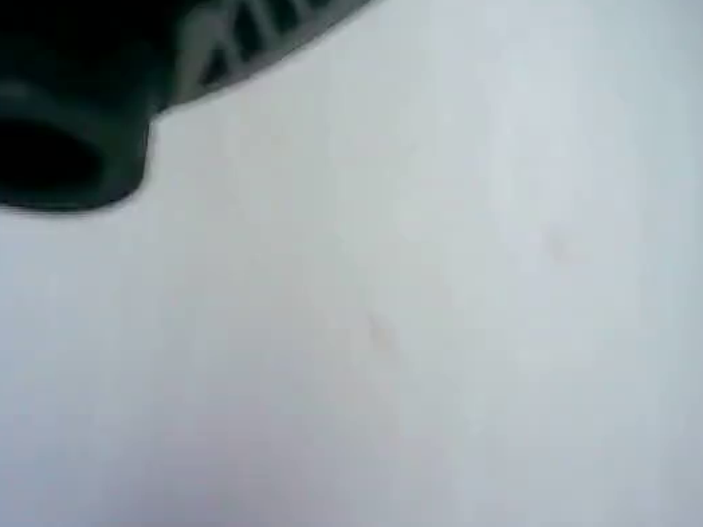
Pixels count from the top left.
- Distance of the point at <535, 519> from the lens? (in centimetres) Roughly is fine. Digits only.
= 27
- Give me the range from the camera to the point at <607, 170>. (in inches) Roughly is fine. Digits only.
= 11
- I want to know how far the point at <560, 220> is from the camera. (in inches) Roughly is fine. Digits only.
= 11
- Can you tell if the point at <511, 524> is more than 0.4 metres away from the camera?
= No
